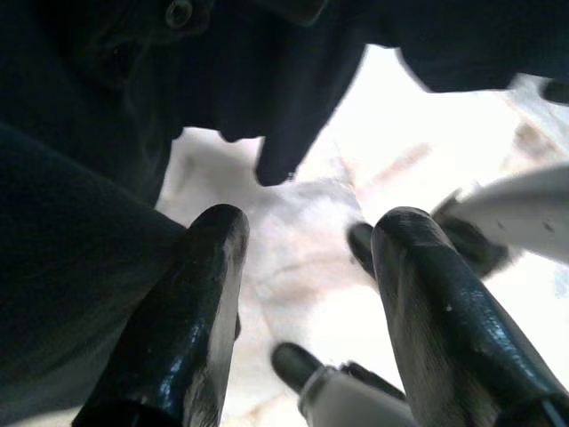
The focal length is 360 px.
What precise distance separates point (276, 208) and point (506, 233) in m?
0.412

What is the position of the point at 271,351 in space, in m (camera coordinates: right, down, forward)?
(-0.025, 0.239, 0.621)

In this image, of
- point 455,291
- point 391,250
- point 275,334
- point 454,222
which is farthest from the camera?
point 275,334

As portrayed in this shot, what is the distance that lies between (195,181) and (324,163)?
261 millimetres

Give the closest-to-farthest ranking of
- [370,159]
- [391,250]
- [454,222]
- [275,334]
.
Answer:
[391,250] < [454,222] < [275,334] < [370,159]

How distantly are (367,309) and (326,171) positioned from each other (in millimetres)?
281

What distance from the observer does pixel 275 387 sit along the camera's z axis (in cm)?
60.9

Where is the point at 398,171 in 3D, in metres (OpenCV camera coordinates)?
(0.241, -0.094, 0.760)

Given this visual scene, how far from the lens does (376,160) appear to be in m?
0.755

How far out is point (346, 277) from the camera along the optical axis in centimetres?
68.0

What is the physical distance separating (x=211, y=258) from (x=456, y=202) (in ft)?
1.307

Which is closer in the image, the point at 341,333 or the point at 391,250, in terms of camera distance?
the point at 391,250

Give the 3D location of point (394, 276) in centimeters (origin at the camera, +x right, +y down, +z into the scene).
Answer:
(2.6, 1.5, 8.5)

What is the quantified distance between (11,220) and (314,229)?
63.0cm

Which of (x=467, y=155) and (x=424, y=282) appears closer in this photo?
(x=424, y=282)

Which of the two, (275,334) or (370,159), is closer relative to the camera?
(275,334)

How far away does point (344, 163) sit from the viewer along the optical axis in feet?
2.420

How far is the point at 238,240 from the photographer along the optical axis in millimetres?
93

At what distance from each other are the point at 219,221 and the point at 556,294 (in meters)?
0.918

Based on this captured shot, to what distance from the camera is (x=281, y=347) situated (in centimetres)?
62.1

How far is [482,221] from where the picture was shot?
0.368m

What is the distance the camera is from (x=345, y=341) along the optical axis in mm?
650

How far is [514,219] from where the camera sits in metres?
0.326
